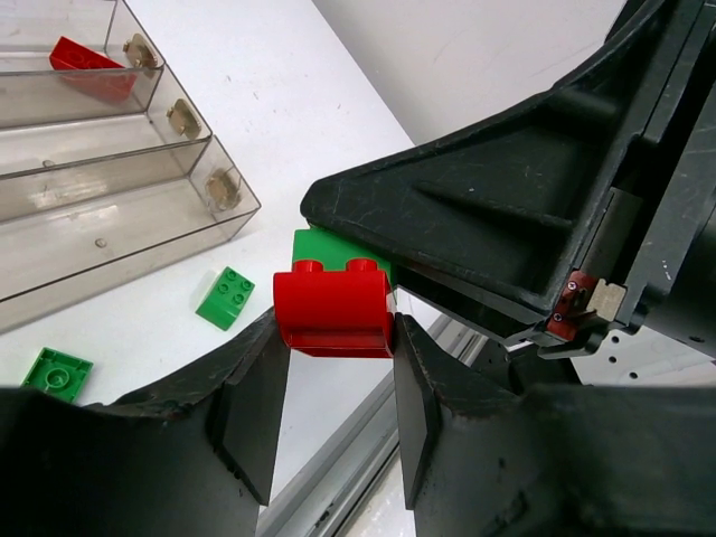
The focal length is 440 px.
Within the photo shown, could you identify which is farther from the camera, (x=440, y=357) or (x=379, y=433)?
(x=379, y=433)

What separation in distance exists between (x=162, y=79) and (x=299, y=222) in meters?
0.195

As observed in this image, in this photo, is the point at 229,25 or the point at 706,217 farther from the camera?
the point at 229,25

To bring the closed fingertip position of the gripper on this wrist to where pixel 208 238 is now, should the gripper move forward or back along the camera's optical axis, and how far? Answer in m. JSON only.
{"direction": "forward", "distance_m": 0.239}

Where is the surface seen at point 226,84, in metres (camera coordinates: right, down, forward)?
(-0.160, -0.229, 0.531)

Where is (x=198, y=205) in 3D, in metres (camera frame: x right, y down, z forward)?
(-0.157, -0.066, 0.432)

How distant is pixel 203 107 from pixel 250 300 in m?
0.235

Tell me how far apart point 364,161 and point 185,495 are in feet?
1.992

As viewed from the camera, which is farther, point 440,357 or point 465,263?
point 465,263

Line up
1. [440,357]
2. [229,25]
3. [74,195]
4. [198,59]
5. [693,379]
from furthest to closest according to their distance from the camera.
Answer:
[229,25]
[198,59]
[693,379]
[74,195]
[440,357]

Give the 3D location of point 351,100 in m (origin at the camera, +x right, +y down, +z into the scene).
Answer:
(-0.010, -0.272, 0.692)

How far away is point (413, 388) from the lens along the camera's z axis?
3.66 inches

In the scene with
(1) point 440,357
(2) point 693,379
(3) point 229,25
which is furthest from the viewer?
(3) point 229,25

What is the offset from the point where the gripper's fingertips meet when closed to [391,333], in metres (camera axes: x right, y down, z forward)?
(0.016, 0.002, -0.013)

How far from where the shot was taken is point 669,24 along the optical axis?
0.382ft

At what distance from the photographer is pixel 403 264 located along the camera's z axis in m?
0.131

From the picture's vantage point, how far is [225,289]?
0.390 metres

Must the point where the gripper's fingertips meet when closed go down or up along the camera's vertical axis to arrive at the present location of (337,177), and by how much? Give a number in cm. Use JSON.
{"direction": "up", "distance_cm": 4.6}

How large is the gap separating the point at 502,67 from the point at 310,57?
0.295 meters

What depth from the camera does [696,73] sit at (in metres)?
0.117

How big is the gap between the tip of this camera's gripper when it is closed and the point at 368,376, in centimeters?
33.7

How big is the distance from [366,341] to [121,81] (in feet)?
1.248

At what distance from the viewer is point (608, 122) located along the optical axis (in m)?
0.117

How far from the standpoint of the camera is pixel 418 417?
0.084 m

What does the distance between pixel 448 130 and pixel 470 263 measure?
0.691 m

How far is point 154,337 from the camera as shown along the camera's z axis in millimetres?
352

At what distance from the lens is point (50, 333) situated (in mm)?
308
